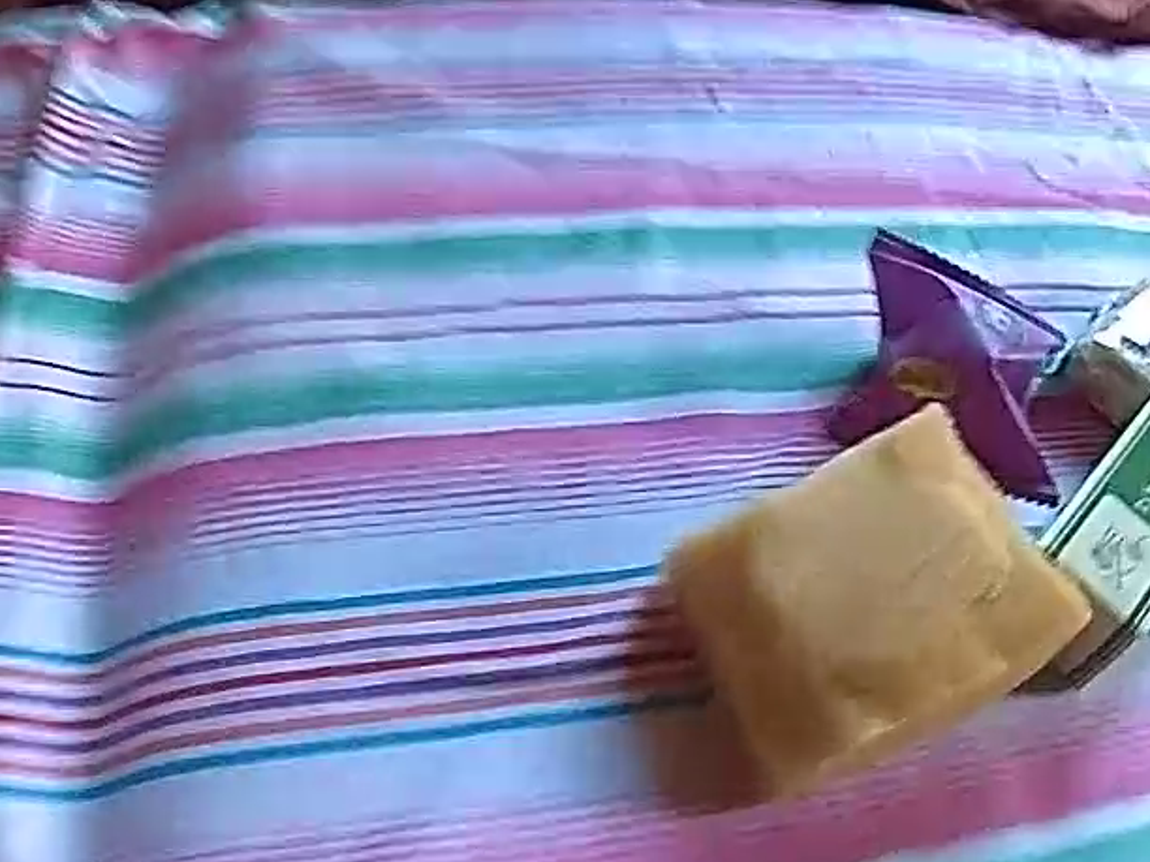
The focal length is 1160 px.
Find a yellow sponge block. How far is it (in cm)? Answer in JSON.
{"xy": [865, 603], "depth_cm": 21.9}
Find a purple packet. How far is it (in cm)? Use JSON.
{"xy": [959, 340], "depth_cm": 25.7}
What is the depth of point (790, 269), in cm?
30.1
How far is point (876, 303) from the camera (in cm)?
28.3
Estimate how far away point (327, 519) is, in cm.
23.6
